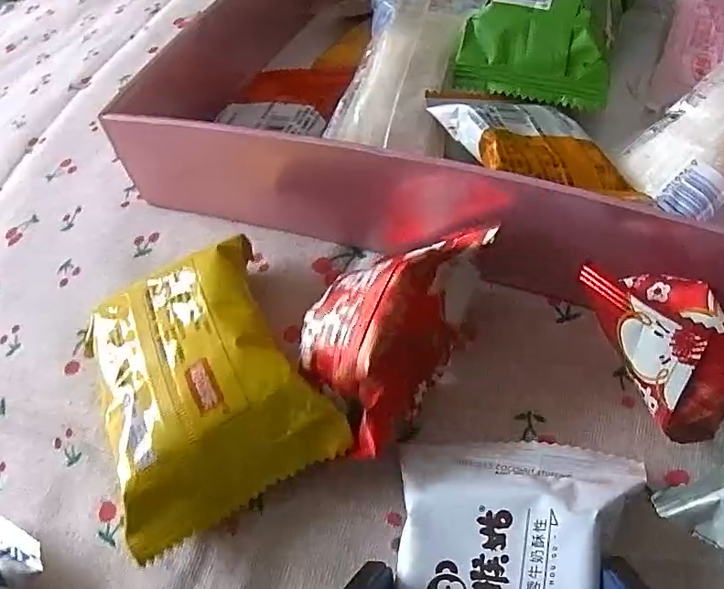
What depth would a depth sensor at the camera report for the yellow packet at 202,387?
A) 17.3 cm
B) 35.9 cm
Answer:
A
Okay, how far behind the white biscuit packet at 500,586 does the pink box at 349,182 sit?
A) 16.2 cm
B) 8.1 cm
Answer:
B
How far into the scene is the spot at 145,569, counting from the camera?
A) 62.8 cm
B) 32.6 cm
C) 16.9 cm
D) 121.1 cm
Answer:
C
